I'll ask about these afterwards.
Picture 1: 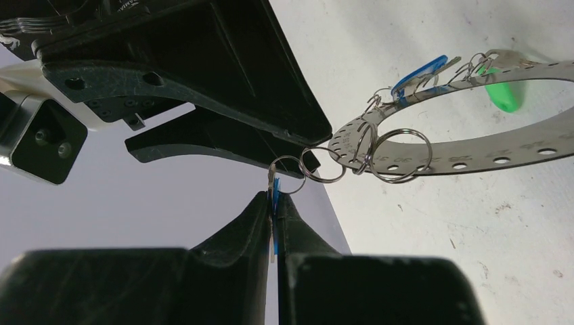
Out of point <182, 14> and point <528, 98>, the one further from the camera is point <528, 98>.
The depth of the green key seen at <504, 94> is 22.2 cm.
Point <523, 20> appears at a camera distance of 20.1 cm.
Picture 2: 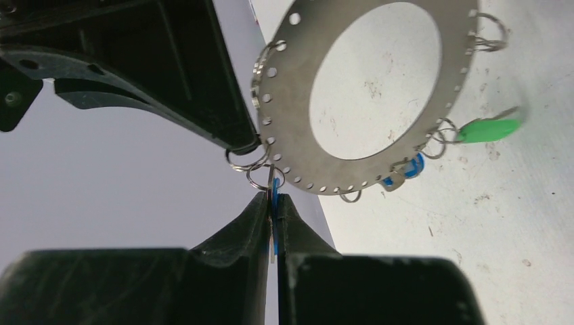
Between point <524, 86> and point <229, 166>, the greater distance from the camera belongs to point <229, 166>.
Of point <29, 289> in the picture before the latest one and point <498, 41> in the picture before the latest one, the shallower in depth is point <29, 289> in the picture before the latest one.
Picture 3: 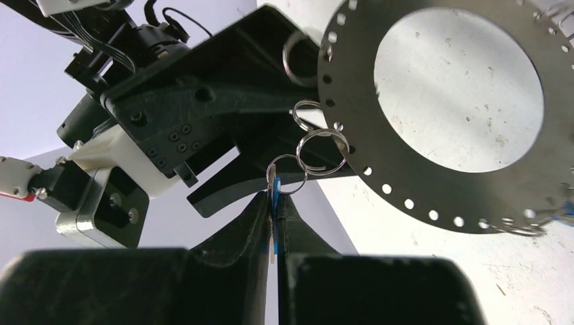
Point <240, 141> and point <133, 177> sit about 7.2 cm from each other.
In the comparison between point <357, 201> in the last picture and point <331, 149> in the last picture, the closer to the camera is point <331, 149> in the last picture.
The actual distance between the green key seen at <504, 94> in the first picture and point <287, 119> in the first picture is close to 19.3 cm.
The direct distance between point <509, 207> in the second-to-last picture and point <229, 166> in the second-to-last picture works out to 56.9 cm.
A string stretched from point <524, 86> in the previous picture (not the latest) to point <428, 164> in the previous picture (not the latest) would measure 12.8 cm.
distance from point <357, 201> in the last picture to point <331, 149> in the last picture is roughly 40.0 cm
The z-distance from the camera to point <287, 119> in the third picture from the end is 13.2 cm.
